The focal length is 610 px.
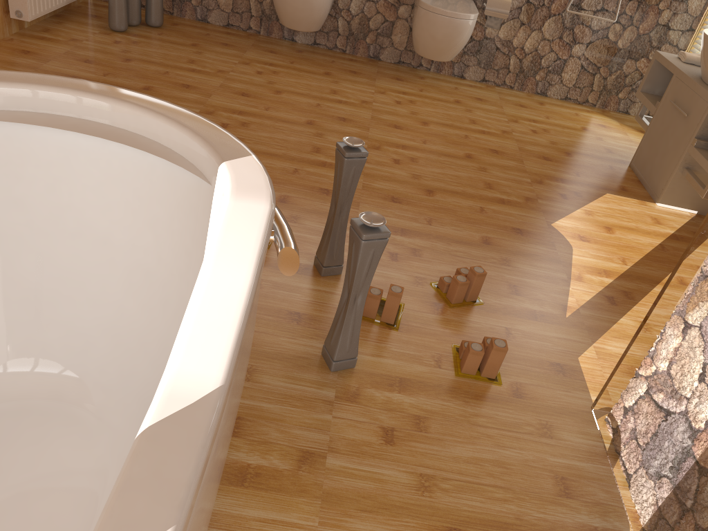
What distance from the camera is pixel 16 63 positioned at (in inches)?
119

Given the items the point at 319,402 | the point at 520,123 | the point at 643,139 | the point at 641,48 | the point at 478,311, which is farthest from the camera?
the point at 641,48

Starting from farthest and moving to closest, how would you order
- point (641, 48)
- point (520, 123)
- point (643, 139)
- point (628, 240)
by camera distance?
point (641, 48) > point (520, 123) > point (643, 139) > point (628, 240)

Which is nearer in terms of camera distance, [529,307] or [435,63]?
[529,307]

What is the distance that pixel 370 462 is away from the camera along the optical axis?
4.88 ft

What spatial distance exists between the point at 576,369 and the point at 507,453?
0.48 meters

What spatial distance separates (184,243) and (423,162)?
1.91 m

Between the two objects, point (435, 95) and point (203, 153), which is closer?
point (203, 153)

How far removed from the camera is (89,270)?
4.57 feet

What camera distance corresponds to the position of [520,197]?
9.45 feet

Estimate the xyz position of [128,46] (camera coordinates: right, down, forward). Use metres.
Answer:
(-1.29, -1.26, 3.52)

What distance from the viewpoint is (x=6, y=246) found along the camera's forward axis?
134cm

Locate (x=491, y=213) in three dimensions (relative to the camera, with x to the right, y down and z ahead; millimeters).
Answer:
(602, -229, 2688)

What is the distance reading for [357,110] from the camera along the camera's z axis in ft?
11.1

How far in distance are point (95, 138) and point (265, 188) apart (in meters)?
0.46

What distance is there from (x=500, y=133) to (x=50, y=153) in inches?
108

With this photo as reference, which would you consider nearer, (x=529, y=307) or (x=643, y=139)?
(x=529, y=307)

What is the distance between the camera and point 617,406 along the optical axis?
165cm

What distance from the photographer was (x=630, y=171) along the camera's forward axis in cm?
344

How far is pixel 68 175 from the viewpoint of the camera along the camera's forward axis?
132 centimetres

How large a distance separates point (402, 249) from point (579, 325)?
0.68 m

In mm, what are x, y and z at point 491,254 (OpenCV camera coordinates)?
(537, -42, 2397)

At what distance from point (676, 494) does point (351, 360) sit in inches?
32.9
